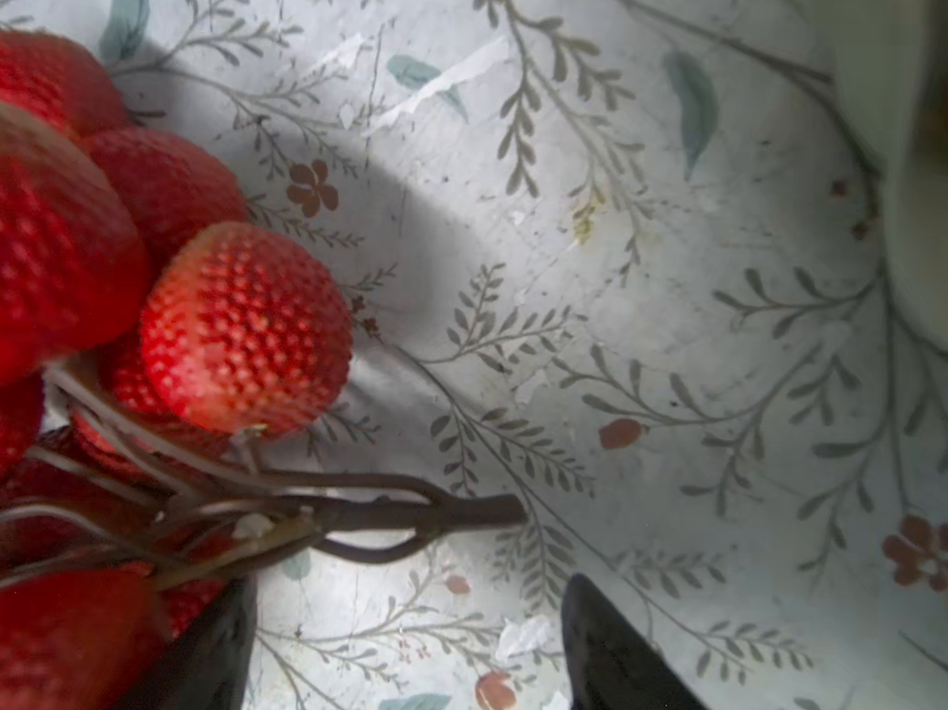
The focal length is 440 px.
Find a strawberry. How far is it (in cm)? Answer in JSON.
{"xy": [245, 314], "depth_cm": 8.1}
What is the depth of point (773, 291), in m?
0.110
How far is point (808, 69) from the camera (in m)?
0.103
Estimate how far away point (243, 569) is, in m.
0.093
